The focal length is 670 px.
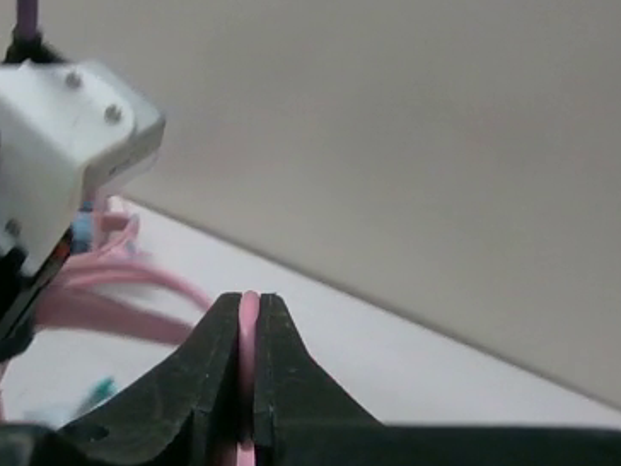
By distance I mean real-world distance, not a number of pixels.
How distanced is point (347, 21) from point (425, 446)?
2.108 ft

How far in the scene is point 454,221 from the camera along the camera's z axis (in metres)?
0.721

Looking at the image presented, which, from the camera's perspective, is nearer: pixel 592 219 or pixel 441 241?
pixel 592 219

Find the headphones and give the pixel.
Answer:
(251,314)

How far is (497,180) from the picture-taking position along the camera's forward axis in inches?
26.58

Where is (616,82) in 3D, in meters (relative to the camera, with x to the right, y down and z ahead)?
(0.260, -0.128, 0.579)

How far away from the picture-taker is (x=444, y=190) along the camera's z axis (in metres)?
0.705

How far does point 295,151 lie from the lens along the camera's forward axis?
29.52 inches

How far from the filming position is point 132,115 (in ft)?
0.775

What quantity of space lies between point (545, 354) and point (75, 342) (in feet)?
1.703

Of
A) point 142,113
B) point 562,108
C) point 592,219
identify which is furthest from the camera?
point 592,219

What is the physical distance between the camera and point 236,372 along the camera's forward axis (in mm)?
118

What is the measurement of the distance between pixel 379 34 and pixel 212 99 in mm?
215

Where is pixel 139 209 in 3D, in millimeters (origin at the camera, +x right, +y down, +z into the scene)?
(-228, -32, 881)

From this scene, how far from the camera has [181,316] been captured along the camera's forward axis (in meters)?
0.757

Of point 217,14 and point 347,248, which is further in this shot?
point 347,248

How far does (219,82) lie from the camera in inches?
29.00

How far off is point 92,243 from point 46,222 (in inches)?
20.38
